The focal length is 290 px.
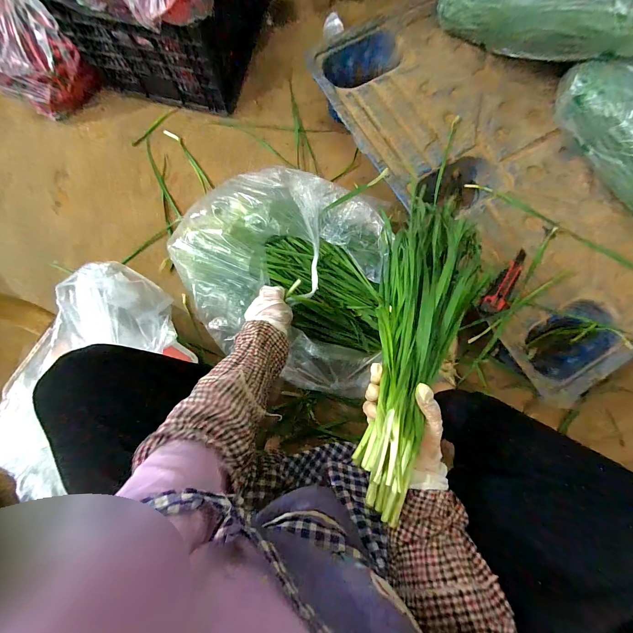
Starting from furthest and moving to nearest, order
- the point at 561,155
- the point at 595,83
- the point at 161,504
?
the point at 561,155
the point at 595,83
the point at 161,504

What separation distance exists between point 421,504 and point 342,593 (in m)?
0.124

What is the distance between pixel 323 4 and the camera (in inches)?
33.49

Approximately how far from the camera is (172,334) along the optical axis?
2.096 ft

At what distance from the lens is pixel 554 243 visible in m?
0.624

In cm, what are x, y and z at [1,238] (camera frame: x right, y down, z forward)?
(-86.5, -21.4, 79.9)

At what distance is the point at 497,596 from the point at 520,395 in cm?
52.4

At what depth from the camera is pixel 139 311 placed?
0.469m

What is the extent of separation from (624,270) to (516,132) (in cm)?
38.8

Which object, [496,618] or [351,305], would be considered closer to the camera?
[496,618]

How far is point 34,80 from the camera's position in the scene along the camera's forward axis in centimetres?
74.8

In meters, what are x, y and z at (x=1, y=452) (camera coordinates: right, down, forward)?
(-0.525, 0.227, 0.484)

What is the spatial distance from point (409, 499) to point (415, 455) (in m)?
0.049

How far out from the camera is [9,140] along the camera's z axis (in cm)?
81.0

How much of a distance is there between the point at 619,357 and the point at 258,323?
68.6 cm

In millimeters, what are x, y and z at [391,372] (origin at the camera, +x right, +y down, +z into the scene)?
(87, 65, 340)

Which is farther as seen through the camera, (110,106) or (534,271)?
(110,106)

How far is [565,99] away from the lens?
59.0cm

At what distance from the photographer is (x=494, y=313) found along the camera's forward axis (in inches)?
22.83

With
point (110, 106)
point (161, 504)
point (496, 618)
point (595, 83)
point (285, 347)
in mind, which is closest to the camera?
point (161, 504)

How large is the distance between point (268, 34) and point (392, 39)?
13.87 inches

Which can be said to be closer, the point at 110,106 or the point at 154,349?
the point at 154,349

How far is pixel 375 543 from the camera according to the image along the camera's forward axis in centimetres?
35.4
